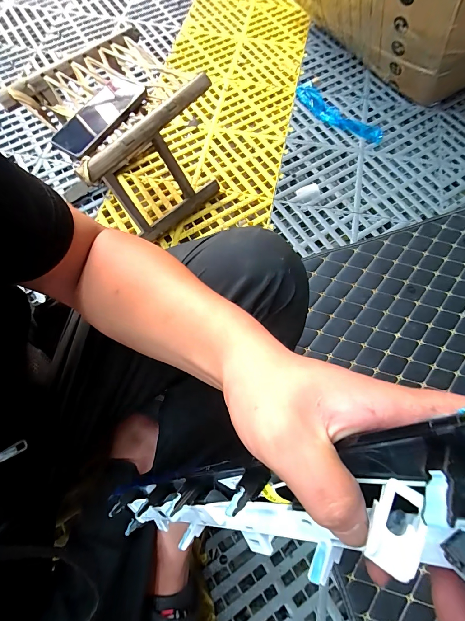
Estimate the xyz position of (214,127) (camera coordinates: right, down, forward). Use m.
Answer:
(-0.049, -0.500, 0.802)

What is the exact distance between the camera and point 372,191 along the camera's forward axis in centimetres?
73.0

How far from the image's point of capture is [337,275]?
62.9 cm

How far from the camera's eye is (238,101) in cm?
84.8

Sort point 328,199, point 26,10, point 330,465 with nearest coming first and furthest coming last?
1. point 330,465
2. point 328,199
3. point 26,10

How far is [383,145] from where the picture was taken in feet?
2.561

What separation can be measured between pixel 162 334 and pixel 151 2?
54.68 inches

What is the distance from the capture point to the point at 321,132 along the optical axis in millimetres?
802

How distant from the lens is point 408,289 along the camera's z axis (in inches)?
24.47

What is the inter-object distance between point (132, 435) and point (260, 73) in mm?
1041

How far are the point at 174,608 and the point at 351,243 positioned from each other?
0.698 metres

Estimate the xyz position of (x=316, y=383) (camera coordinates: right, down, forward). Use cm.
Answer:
(4.1, 3.6, 14.4)

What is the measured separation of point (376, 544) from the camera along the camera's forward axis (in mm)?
122

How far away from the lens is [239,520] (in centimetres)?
21.6

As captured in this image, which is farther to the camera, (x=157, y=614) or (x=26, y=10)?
(x=26, y=10)

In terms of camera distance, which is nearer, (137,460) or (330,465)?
(330,465)

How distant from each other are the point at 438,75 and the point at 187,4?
35.31 inches

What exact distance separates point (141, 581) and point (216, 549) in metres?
0.151

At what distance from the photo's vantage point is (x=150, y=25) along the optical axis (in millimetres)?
972

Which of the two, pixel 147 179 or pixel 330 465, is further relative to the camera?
pixel 147 179

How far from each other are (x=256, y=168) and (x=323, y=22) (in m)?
0.601

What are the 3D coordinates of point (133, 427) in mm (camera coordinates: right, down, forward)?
(-151, 178, 448)

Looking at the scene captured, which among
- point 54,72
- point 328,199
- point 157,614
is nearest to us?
point 157,614
